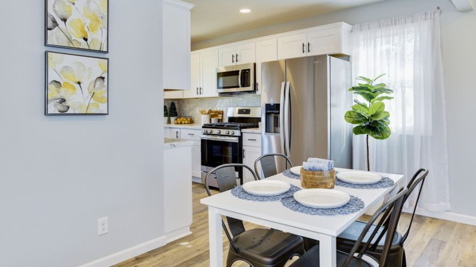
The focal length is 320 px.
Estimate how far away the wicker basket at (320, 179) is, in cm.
182.2
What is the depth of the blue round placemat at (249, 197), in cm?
175.8
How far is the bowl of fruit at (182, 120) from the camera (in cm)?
610.2
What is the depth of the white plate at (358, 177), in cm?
207.0
